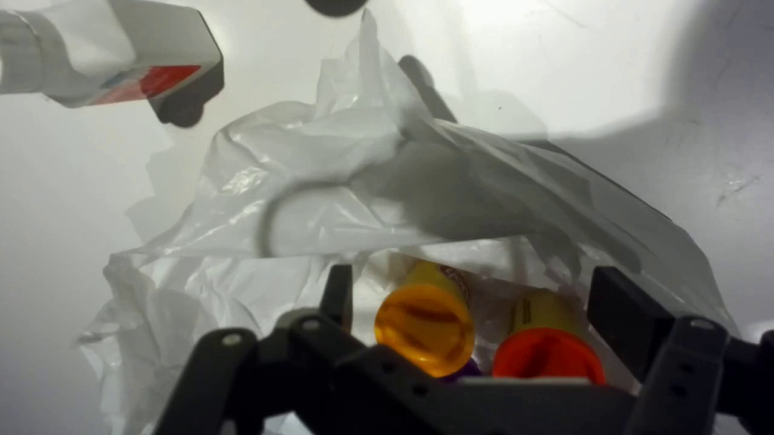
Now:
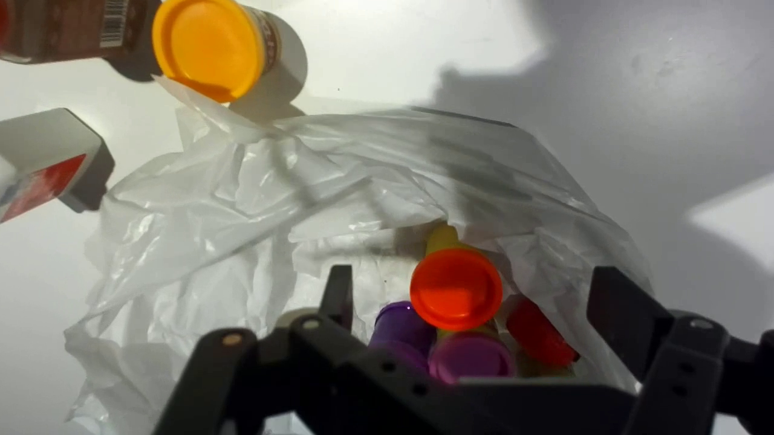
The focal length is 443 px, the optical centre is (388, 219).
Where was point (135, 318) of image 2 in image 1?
[184, 263]
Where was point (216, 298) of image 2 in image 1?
[274, 276]
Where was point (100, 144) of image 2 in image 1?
[218, 61]
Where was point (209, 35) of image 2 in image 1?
out of view
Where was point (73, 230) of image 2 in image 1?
[147, 138]
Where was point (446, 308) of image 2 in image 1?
hidden
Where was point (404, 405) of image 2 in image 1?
on the gripper
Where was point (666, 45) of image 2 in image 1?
out of view
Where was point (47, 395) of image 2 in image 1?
[43, 284]
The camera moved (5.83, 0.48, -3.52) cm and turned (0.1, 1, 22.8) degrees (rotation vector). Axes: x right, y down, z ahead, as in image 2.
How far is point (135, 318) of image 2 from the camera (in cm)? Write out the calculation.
In image 1: (184, 263)
Lens distortion: small
Corrected for the turn = (184, 263) rotated by (-0.1, -1, -22.8) degrees = (208, 342)
Shift in x = 208 - 135 = 73 px
Pixels from centre = 208 - 388 = -180 px
Depth = (focal length × move right - pixels from centre × move ahead) / shift = (443 × 5.83 - (-180) × (-3.52)) / 73 = (2582.69 - 633.6) / 73 = 1949.09 / 73 = 26.7 cm
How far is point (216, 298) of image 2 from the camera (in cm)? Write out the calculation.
In image 1: (274, 276)
Lens distortion: small
Corrected for the turn = (274, 276) rotated by (-0.1, -1, -22.8) degrees = (297, 318)
Shift in x = 297 - 216 = 81 px
Pixels from centre = 297 - 388 = -91 px
Depth = (focal length × move right - pixels from centre × move ahead) / shift = (443 × 5.83 - (-91) × (-3.52)) / 81 = (2582.69 - 320.32) / 81 = 2262.37 / 81 = 27.9 cm
